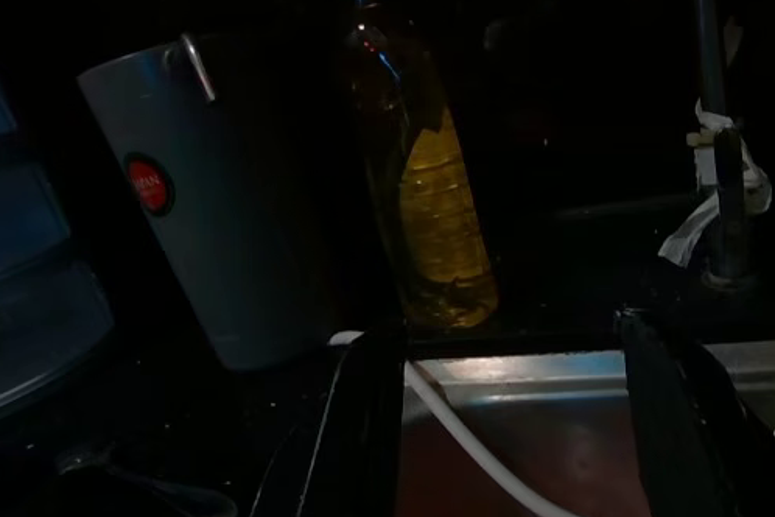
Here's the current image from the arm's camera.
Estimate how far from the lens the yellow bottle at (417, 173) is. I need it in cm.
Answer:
The camera is 44.1 centimeters from the yellow bottle at (417, 173).
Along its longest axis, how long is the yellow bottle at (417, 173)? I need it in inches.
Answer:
Roughly 9.1 inches.
